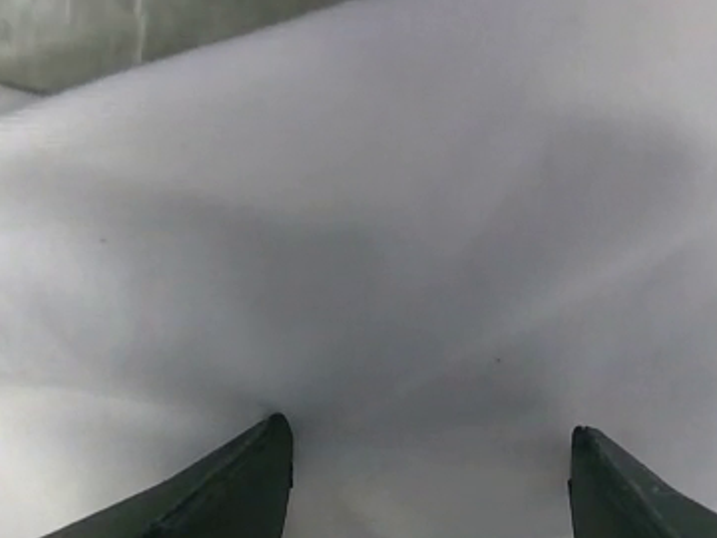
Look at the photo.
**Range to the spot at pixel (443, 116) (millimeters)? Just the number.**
120

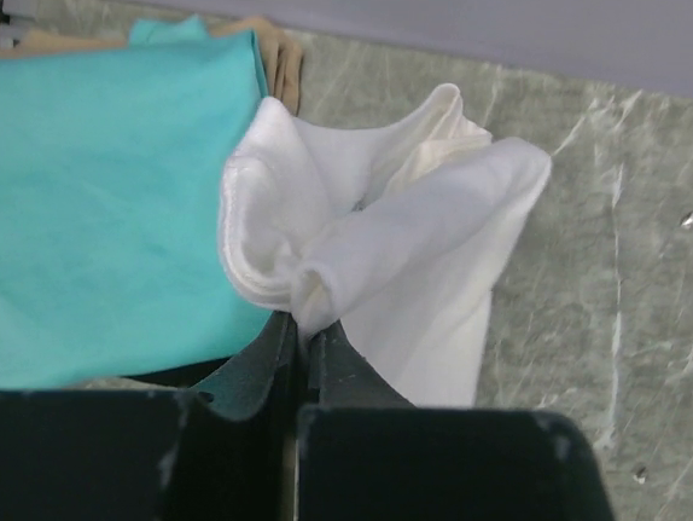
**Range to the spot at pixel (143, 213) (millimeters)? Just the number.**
267

